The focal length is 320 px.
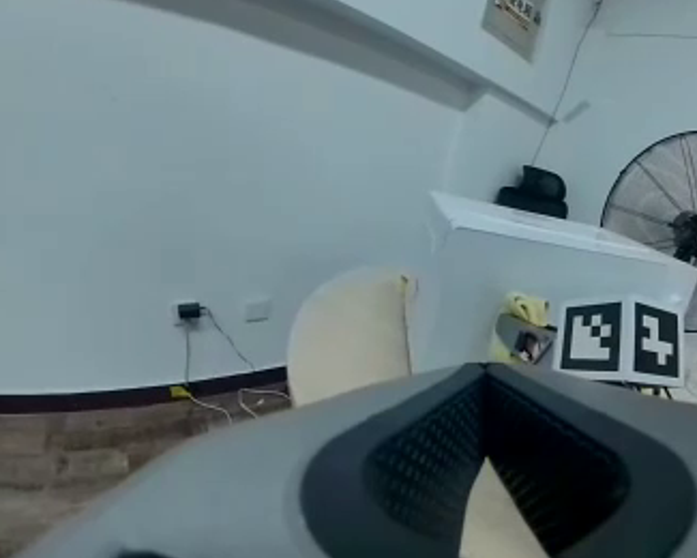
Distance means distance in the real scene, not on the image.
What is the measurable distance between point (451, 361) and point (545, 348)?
0.572 feet

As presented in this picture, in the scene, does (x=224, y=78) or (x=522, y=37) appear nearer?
(x=224, y=78)

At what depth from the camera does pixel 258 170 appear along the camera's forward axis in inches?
44.15

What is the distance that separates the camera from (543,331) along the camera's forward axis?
271 mm

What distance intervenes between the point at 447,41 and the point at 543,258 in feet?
3.57

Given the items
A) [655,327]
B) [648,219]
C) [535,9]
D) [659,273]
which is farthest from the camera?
[535,9]

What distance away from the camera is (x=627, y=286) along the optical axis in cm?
35.4

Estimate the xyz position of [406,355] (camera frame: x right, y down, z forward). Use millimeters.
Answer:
(92, 130, 554)

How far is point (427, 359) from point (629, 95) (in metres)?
1.86

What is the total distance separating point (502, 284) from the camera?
0.37 meters

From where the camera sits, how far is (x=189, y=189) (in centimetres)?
106.2

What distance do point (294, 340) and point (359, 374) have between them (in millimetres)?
126

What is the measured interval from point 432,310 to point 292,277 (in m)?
1.01

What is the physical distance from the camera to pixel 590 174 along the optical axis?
1393 mm

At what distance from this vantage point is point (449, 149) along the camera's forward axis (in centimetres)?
140.1

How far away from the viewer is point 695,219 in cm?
68.0

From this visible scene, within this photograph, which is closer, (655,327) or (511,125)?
(655,327)

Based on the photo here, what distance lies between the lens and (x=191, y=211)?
1095mm

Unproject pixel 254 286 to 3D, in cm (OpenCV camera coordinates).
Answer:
(-35.7, 3.2, 131.3)

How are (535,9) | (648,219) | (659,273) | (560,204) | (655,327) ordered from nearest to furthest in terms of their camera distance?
(655,327) → (659,273) → (648,219) → (535,9) → (560,204)

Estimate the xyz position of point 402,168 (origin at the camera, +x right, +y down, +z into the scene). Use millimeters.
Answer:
(213, -475, 1348)

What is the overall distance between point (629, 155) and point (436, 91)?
3.695ft

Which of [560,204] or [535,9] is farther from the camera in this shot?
[560,204]
